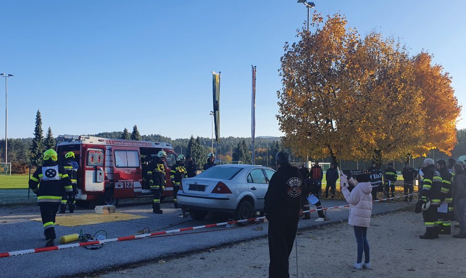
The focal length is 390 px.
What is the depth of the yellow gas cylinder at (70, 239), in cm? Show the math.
Edges: (59, 240), (79, 236)
Physical span ≈ 38.6 cm
Apparent span = √((79 − 59)² + (240 − 236)²) = 20 px
Depth = focal length × physical span ÷ apparent span = 390 × 38.6 ÷ 20 = 752.7 cm
